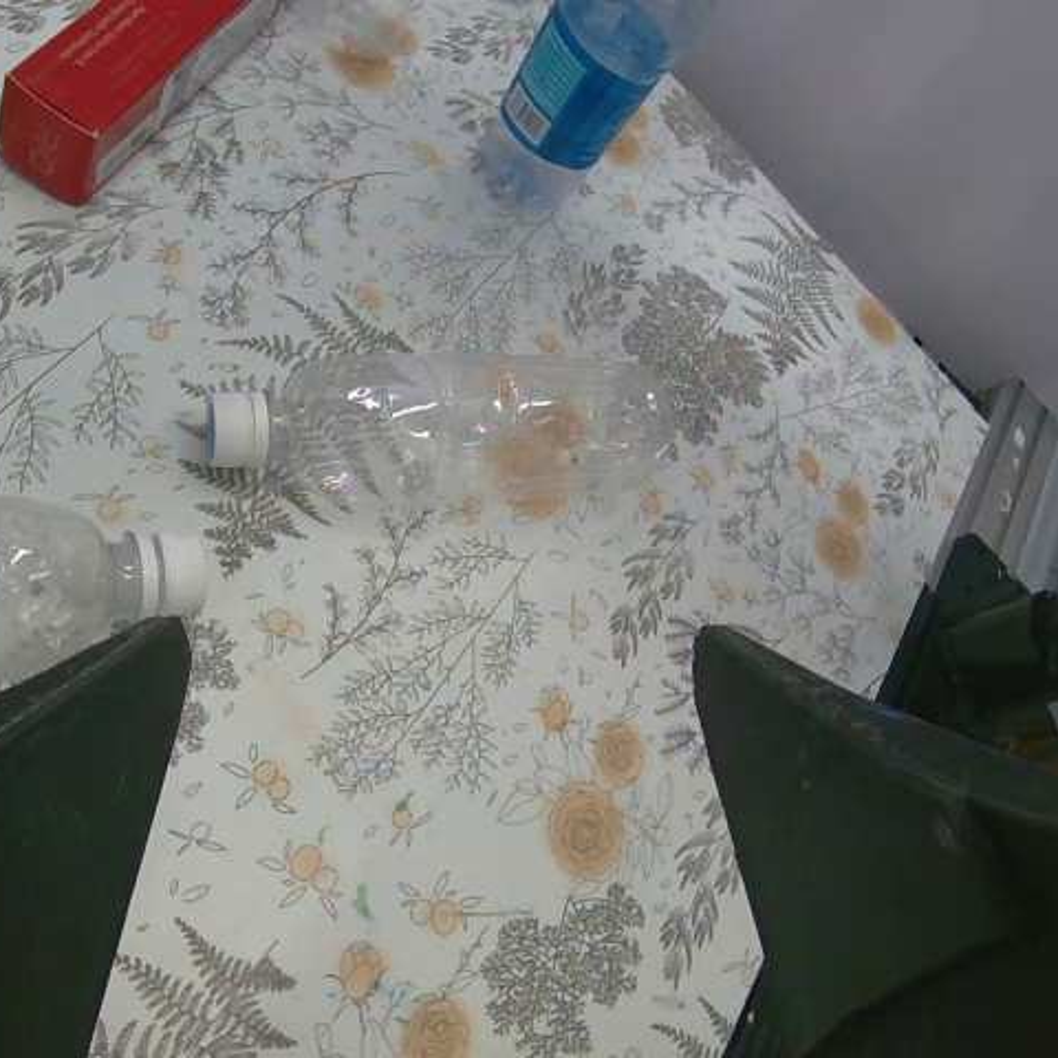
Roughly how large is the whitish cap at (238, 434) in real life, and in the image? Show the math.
Physical span ≈ 2.9 cm
Endpoints: (238, 393), (238, 466)
Apparent span = 466 - 393 = 73 px
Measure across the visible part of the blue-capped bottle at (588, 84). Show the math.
Physical span ≈ 6.2 cm
Endpoints: (533, 40), (629, 117)
Apparent span = sqrt((629 - 533)^2 + (117 - 40)^2) = 123 px
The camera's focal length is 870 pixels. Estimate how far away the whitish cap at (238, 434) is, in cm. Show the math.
Distance = focal length * physical span / apparent span = 870 * 2.9 / 73 = 34.6 cm
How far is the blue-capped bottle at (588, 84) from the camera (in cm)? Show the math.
Distance = focal length * physical span / apparent span = 870 * 6.2 / 123 = 43.9 cm
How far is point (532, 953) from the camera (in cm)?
35.1
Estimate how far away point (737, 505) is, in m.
0.499
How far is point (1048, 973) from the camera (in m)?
0.062
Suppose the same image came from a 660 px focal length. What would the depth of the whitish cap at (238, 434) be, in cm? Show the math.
Distance = focal length * physical span / apparent span = 660 * 2.9 / 73 = 26.2 cm
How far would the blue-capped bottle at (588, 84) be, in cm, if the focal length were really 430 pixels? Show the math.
Distance = focal length * physical span / apparent span = 430 * 6.2 / 123 = 21.7 cm
